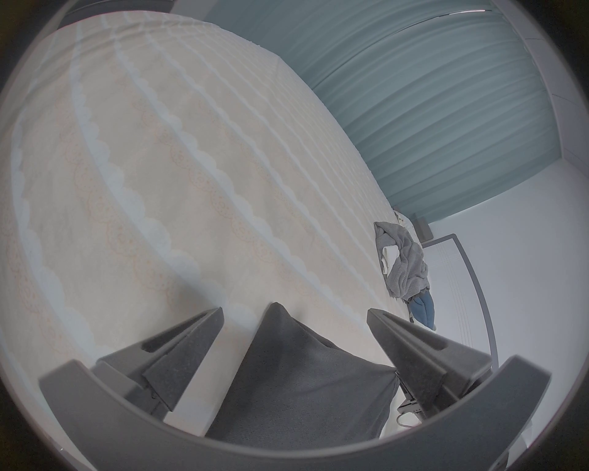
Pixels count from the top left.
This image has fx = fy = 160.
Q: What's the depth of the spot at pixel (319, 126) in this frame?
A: Roughly 0.474 metres.
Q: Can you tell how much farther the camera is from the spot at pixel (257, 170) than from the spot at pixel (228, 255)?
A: Roughly 0.057 metres.
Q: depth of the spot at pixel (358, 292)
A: 0.253 metres from the camera.
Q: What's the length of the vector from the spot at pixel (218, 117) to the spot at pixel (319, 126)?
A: That's roughly 0.428 metres.
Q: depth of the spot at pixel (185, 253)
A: Roughly 0.098 metres from the viewpoint.
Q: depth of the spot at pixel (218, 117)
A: Around 0.160 metres.
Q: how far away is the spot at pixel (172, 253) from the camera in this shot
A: Somewhere near 0.091 metres.
